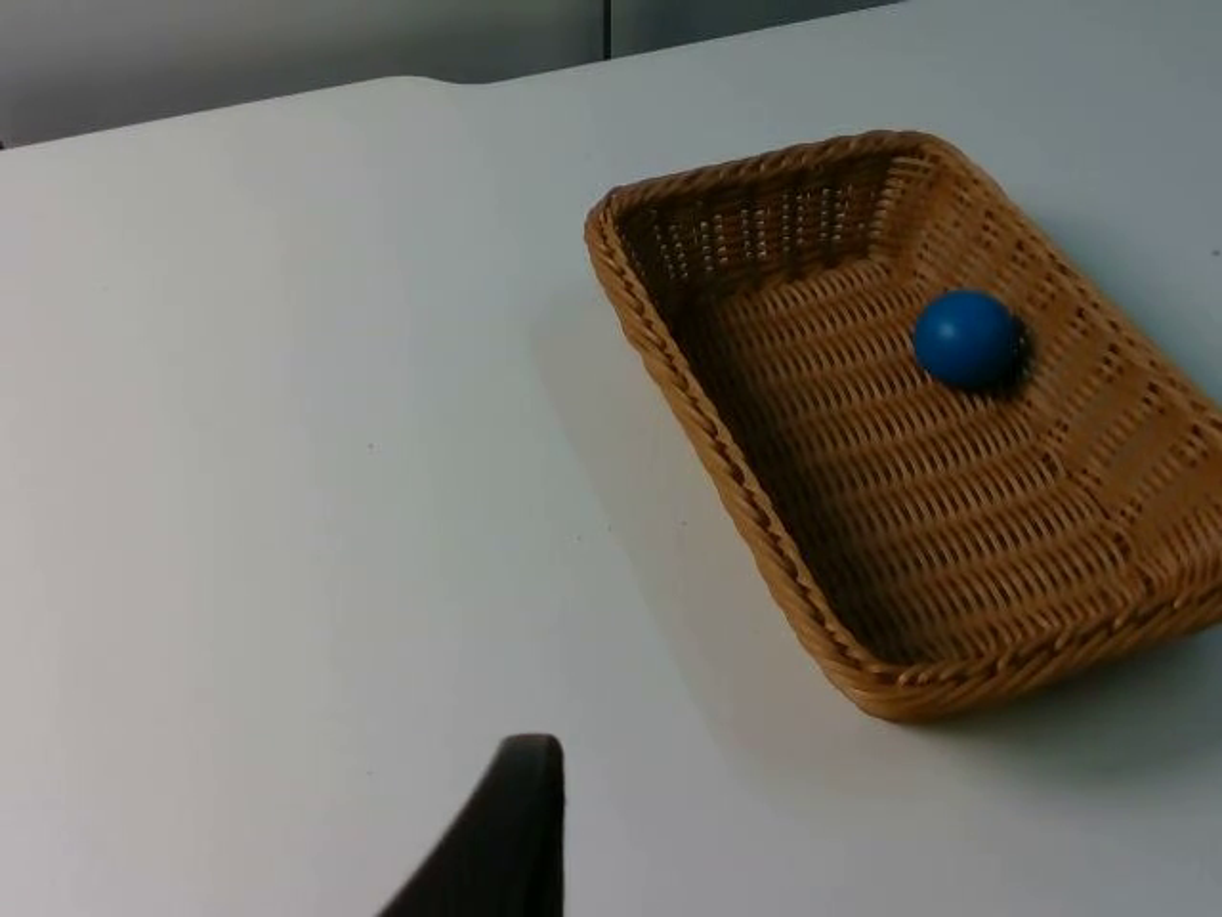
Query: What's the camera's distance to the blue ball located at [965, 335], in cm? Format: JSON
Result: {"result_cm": 52.3}
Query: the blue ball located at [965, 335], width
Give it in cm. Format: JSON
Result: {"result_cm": 4.7}
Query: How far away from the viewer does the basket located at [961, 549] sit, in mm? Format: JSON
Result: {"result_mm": 487}
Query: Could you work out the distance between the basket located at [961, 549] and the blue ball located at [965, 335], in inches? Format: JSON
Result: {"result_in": 4.0}
